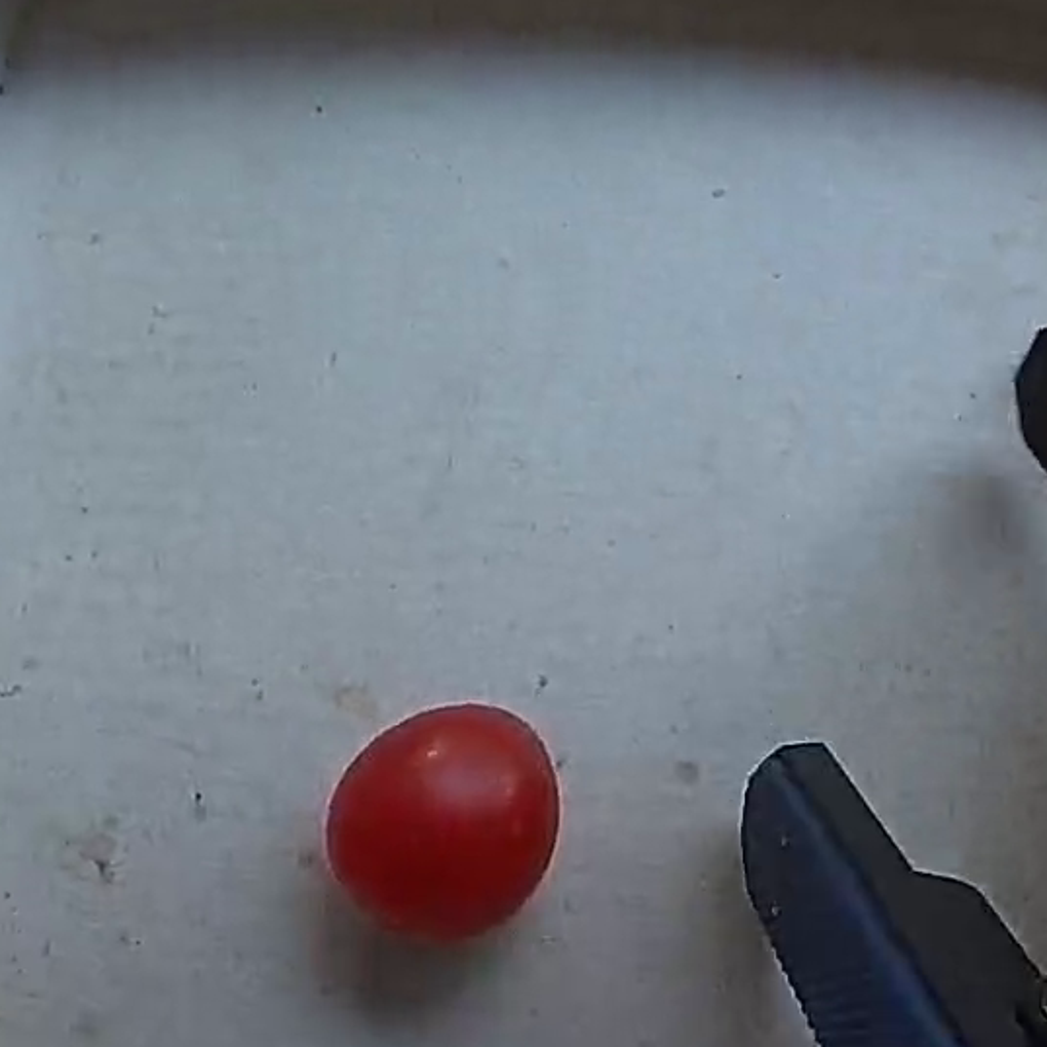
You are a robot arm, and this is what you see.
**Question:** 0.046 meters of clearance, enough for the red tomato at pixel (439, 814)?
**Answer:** Yes.

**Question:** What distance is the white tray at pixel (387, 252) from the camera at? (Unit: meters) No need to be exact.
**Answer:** Depth: 0.15 meters.

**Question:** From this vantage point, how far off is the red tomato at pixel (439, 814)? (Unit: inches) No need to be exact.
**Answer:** About 4 inches from the camera.

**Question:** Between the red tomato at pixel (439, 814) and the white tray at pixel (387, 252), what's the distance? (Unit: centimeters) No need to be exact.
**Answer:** My estimate is 7 centimeters.

